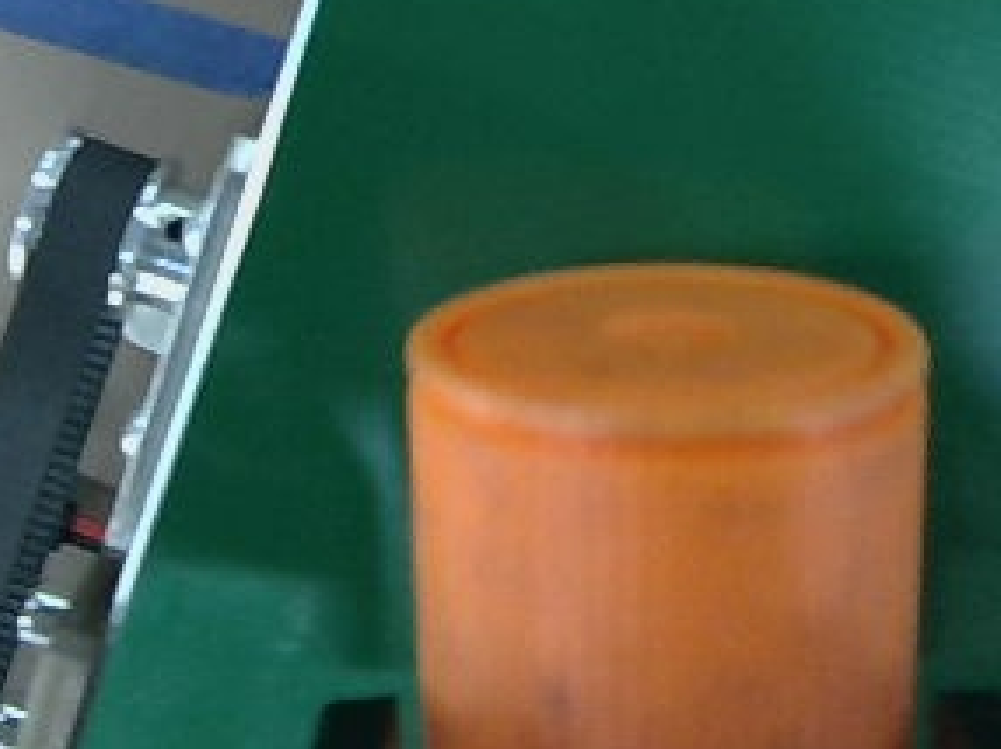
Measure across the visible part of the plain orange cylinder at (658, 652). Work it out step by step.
Actual span ≈ 4.2 cm
Endpoints: (421, 652), (915, 652)
Apparent span = 915 - 421 = 494 px
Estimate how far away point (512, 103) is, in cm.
16.3
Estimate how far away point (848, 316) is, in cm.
14.7
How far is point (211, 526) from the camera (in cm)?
17.4
